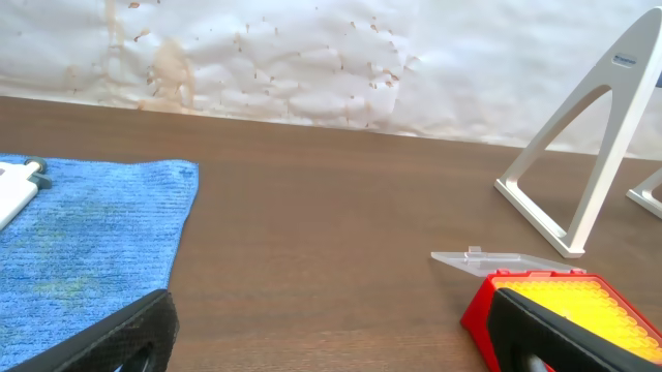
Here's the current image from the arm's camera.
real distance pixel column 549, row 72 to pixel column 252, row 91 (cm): 57.5
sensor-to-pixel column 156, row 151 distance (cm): 46.5
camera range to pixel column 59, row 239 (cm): 30.6
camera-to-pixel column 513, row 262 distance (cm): 38.8
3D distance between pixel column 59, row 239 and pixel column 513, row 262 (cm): 47.4
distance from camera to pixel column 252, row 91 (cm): 58.3
